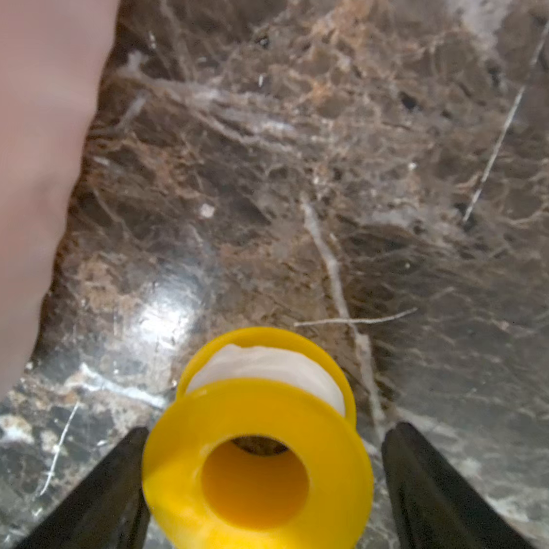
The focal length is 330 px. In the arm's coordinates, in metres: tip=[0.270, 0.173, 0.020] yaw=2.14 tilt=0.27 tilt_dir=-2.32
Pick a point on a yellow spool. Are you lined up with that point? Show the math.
Yellow spool: at (225, 499)
Going straight down, the gripper lands at: (275, 415)
Offset right in the picture ≈ -0.012 m
Offset up in the picture ≈ -0.008 m
Picture right, in the arm's axes = (cos(yaw), sin(yaw)) = (cos(2.14), sin(2.14)) = (-0.539, 0.842)
Picture up, in the arm's axes = (-sin(yaw), cos(yaw)) = (-0.842, -0.539)
Move = offset right * picture right + offset up * picture up = -0.012 * (-0.539, 0.842) + (-0.008) * (-0.842, -0.539) = (0.013, -0.006) m
Goal = tip + move = (0.270, 0.173) + (0.013, -0.006) = (0.283, 0.167) m
Distance to move = sqrt(0.013^2 + (-0.006)^2) = 0.014 m
Lined up (within 0.02 m)? 0.014 < 0.02, so yes
